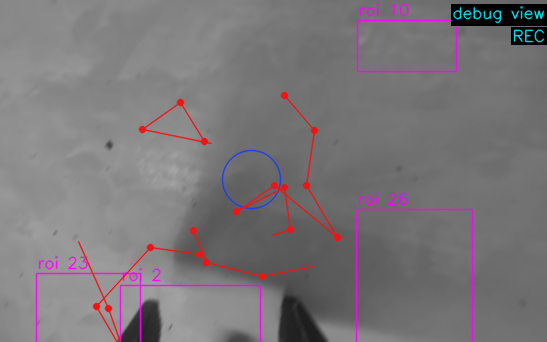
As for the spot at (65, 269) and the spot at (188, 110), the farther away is the spot at (65, 269).
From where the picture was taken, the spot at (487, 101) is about 0.075 m away.
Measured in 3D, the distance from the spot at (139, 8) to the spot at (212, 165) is 0.044 m.
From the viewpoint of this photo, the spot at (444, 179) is 0.083 m away.
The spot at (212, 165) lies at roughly 0.084 m from the camera.
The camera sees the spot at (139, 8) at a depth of 0.067 m.
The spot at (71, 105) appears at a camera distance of 0.078 m.
